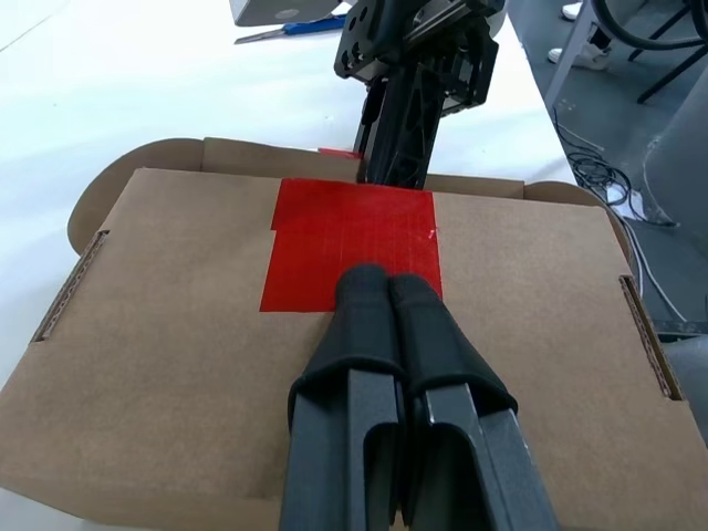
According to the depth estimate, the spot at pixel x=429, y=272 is 4.5 inches from the camera.
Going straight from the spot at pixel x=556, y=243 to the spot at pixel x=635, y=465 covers 2.4 inches.
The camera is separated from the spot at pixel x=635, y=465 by 3.4 inches.
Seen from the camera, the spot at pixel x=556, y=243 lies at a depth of 4.9 inches.
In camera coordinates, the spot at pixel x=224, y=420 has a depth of 3.4 inches.
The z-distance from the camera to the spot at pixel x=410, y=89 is 6.2 inches.
